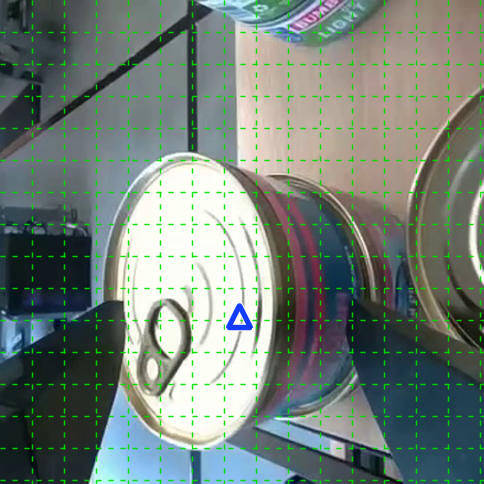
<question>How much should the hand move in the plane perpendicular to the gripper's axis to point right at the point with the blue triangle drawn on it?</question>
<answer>0.0 inches to the left, 0.1 inches up</answer>
